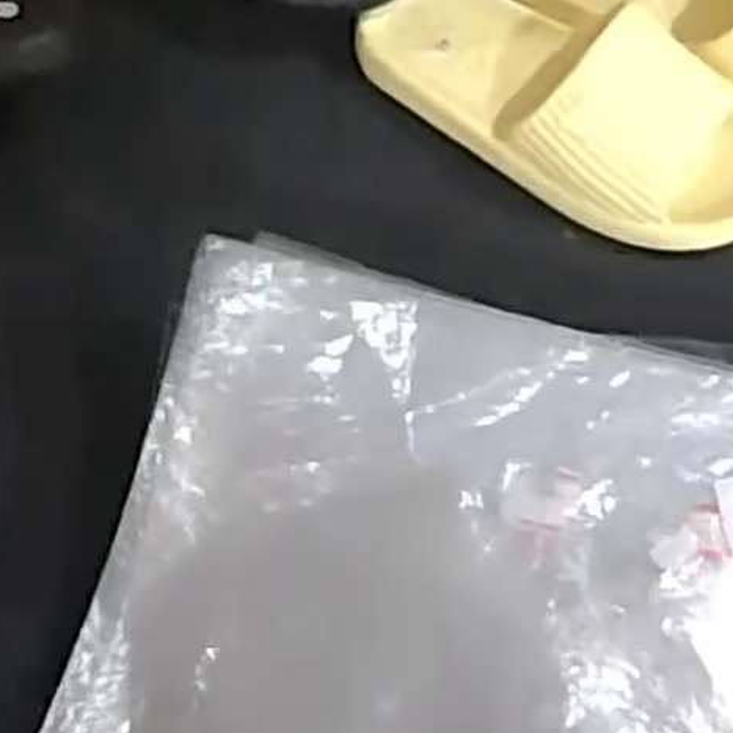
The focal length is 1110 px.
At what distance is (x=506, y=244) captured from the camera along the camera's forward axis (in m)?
0.617

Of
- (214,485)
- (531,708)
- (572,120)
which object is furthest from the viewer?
(572,120)

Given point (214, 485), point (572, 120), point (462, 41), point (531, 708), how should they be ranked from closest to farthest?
point (531, 708) < point (214, 485) < point (572, 120) < point (462, 41)

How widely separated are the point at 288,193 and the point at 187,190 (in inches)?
2.12

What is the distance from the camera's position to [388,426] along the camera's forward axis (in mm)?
522

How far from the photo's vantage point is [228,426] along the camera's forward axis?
52.6 cm

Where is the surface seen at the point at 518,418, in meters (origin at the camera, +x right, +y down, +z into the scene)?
(0.072, 0.024, 0.523)

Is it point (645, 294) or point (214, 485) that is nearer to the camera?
point (214, 485)

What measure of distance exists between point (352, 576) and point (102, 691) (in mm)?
119

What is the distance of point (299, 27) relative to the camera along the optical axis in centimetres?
66.6

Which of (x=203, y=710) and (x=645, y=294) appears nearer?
(x=203, y=710)

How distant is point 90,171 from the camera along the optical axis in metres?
0.620

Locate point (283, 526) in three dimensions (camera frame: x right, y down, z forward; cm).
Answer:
(-3.8, 7.4, 51.5)

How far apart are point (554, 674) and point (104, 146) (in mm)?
367

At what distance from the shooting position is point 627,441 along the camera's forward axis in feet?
1.705

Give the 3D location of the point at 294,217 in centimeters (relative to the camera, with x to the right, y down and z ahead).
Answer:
(-3.8, -8.1, 63.0)

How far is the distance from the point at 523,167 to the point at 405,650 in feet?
0.900

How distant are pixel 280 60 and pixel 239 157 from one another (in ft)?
0.215

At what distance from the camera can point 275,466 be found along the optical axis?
520 mm

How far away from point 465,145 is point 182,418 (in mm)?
231

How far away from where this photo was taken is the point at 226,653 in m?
0.496

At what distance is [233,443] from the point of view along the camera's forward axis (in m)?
0.525
